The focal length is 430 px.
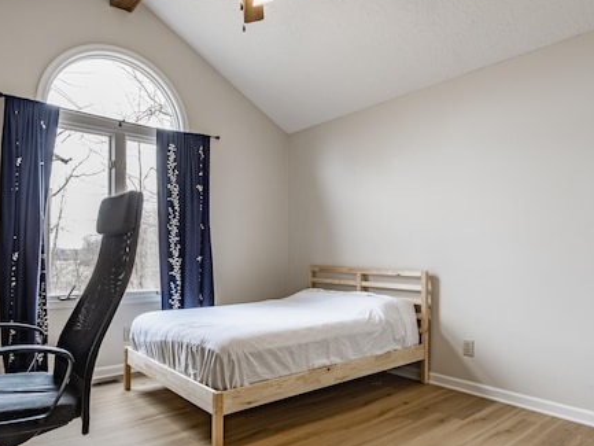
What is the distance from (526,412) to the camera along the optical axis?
288cm

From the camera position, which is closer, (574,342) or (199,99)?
(574,342)

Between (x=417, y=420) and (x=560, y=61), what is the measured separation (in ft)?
8.41

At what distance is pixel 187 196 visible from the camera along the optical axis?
4.01 meters

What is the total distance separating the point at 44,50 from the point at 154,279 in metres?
2.07

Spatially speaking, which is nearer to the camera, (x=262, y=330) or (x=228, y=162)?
(x=262, y=330)

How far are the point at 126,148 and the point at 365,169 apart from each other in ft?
7.28

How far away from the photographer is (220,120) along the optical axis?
14.5 ft

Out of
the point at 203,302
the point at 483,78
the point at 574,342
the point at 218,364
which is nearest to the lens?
the point at 218,364

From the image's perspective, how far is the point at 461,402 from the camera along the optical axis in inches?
121

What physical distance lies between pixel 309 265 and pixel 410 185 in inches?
57.6

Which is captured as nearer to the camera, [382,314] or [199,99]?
[382,314]

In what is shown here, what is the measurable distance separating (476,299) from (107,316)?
2.67m

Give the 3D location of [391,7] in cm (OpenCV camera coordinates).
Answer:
(66, -150, 313)

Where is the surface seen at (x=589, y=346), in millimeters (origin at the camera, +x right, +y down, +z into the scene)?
(1856, 790, 2727)

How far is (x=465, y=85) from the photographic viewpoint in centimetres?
346

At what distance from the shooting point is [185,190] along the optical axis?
13.2ft

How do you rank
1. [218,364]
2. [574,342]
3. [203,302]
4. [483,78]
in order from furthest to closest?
[203,302], [483,78], [574,342], [218,364]

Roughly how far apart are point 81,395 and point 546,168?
3.06 m

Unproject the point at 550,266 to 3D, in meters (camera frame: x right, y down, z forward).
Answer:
(1.71, 0.30, 2.92)

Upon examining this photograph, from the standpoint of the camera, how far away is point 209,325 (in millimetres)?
2703

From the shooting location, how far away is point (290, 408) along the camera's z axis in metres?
2.95

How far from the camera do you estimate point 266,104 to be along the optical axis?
15.3 ft
